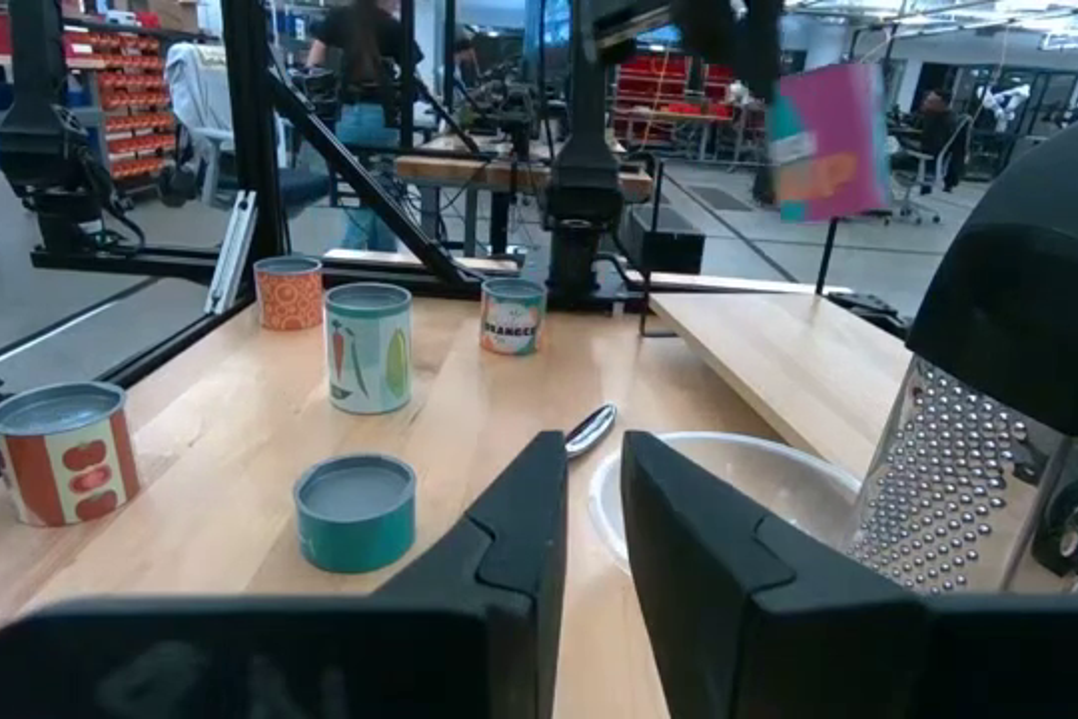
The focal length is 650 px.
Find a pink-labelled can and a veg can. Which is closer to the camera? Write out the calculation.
Pink-labelled can: at (58, 426), depth ≈ 34.0 cm
Veg can: at (370, 308), depth ≈ 46.7 cm
Comparison: 34.0 < 46.7
Answer: pink-labelled can
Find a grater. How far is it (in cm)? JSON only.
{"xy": [1017, 500], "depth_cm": 17.0}
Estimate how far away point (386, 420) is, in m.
0.484
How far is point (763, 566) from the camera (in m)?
0.063
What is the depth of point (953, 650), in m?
0.035
